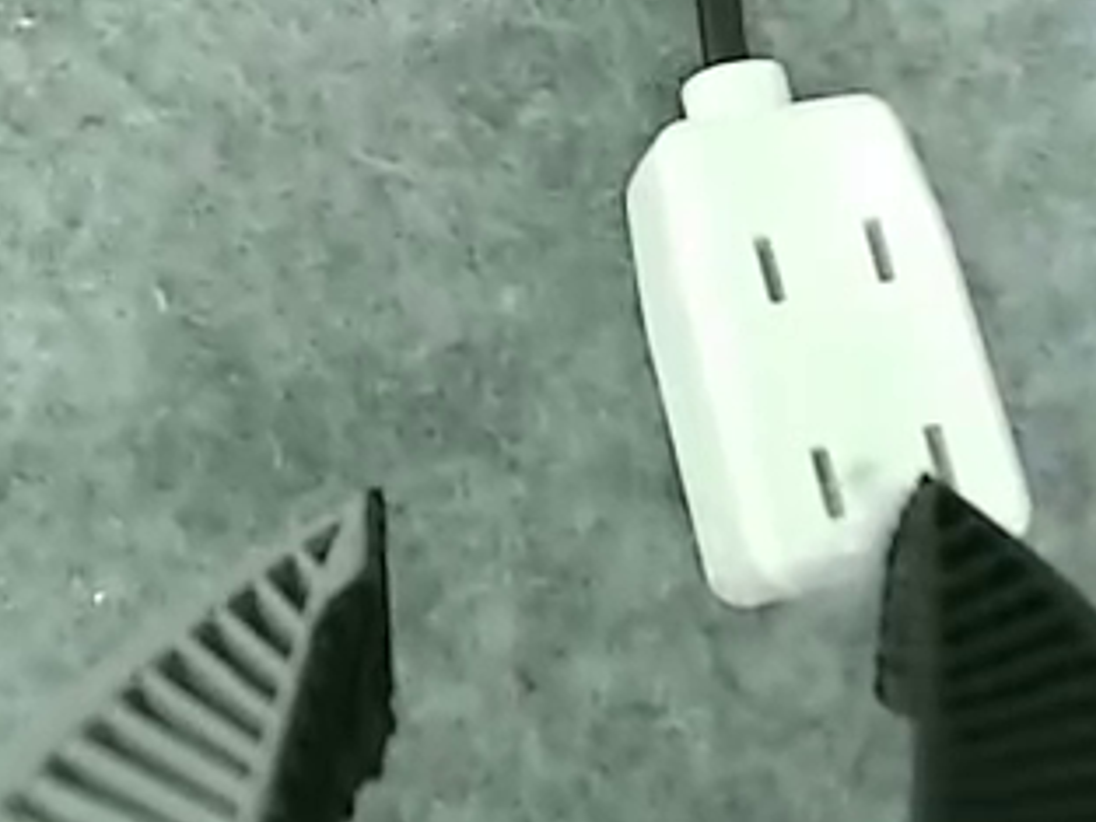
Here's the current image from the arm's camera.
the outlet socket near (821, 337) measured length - 55 millimeters
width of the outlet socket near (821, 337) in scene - 33 millimeters
